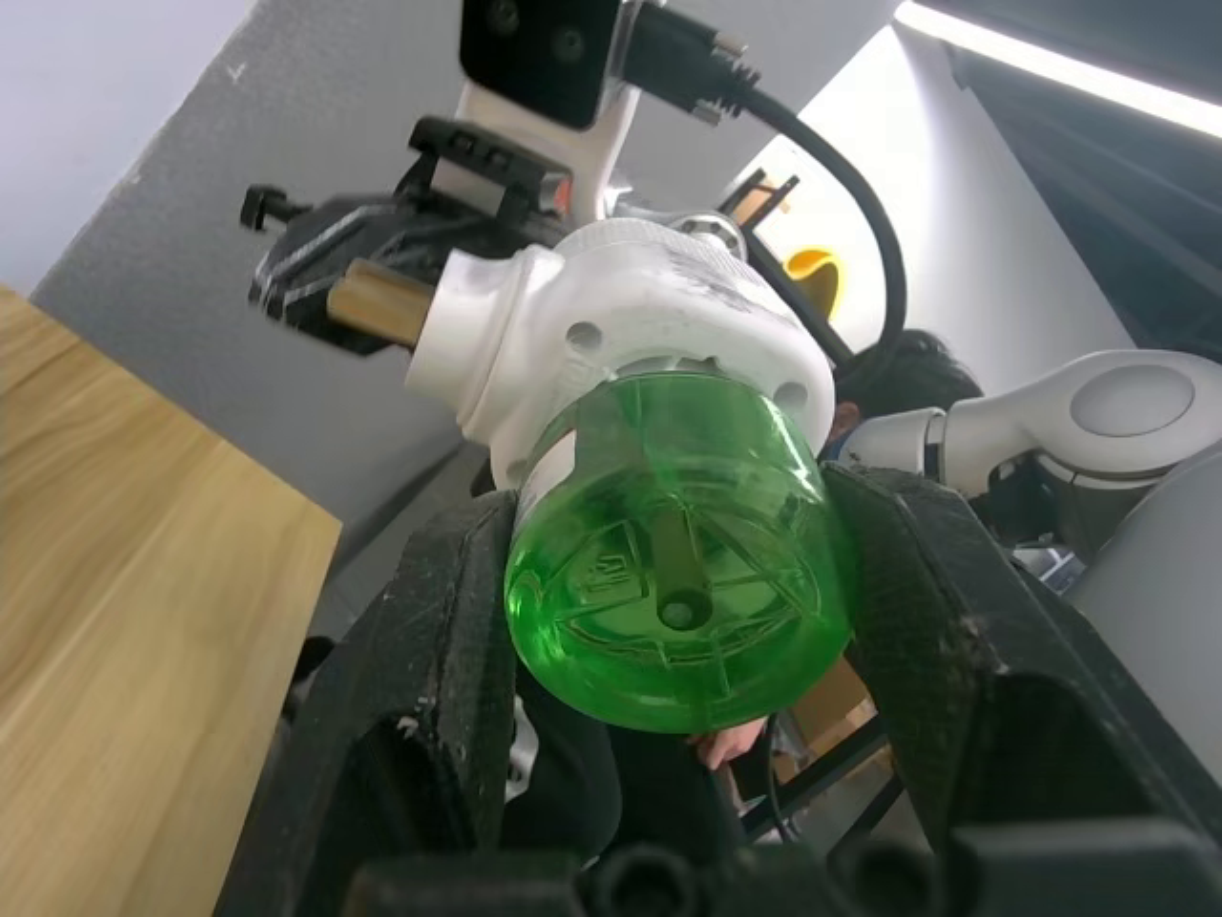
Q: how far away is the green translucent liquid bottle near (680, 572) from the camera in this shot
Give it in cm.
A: 9.2 cm.
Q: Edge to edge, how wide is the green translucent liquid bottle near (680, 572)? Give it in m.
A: 0.042 m.
